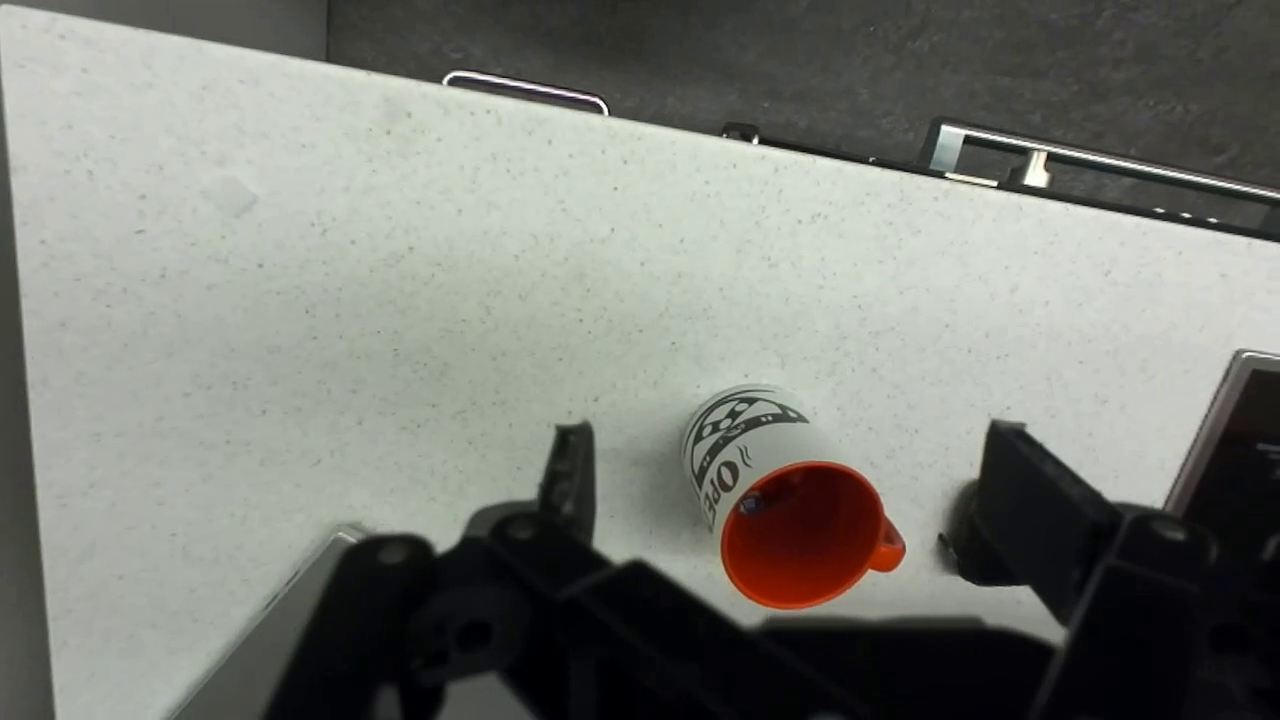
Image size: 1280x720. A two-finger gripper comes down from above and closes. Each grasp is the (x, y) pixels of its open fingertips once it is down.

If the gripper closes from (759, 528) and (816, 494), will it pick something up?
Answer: No

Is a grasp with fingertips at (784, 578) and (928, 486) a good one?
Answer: No

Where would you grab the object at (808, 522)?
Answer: [[709, 553], [861, 461]]

